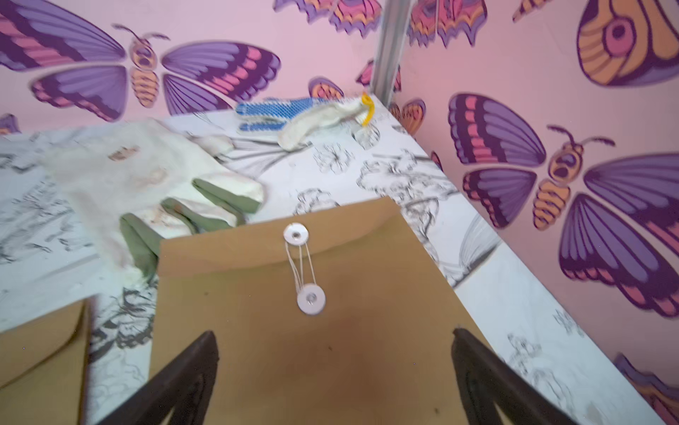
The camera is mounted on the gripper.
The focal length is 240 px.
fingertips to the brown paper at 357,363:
16 millimeters to the right, 90 millimeters down and 49 millimeters forward
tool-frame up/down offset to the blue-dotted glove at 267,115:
41 millimeters up
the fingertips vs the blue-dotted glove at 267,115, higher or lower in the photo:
lower
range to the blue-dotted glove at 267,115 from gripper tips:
351 millimeters
